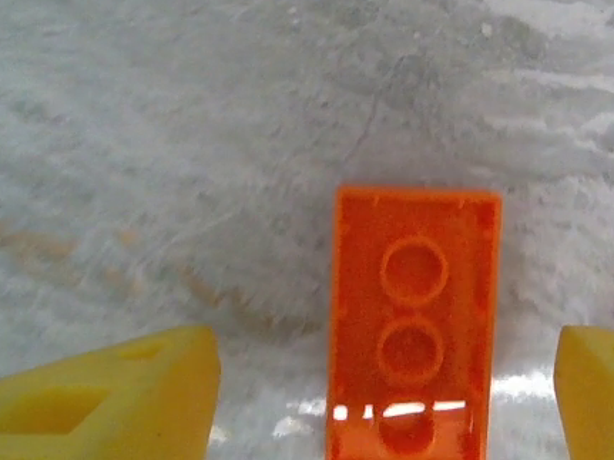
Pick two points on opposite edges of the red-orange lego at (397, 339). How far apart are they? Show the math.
Real size ≈ 3.2 cm
Endpoints: (331, 336), (492, 344)
Size in the image = √((492 − 331)² + (344 − 336)²) = 161 px
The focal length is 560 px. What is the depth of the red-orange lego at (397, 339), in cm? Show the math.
Distance from the camera = focal length × real size / size in the image = 560 × 3.2 / 161 = 11.1 cm
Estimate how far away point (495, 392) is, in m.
0.122
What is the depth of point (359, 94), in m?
0.118
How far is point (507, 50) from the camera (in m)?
0.119
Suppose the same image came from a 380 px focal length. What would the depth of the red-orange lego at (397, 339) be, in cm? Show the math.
Distance from the camera = focal length × real size / size in the image = 380 × 3.2 / 161 = 7.6 cm
